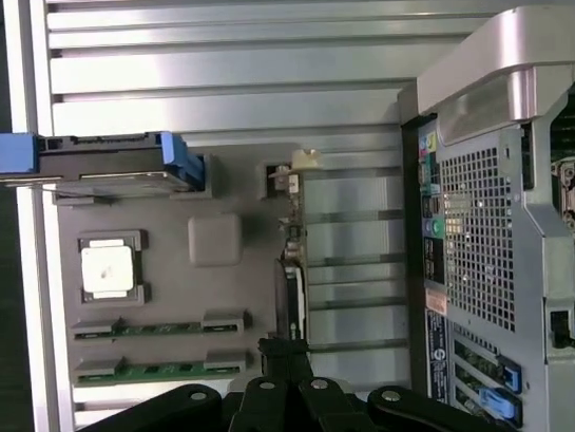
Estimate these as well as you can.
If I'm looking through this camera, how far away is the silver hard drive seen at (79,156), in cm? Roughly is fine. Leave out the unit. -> 21
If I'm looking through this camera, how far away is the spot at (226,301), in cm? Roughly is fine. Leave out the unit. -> 37
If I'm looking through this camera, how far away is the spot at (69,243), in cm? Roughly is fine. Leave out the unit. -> 36
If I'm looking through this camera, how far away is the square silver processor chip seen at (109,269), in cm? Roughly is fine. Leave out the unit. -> 34
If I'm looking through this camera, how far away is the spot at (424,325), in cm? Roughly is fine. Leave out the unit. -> 37
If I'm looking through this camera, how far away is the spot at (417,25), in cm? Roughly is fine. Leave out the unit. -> 39
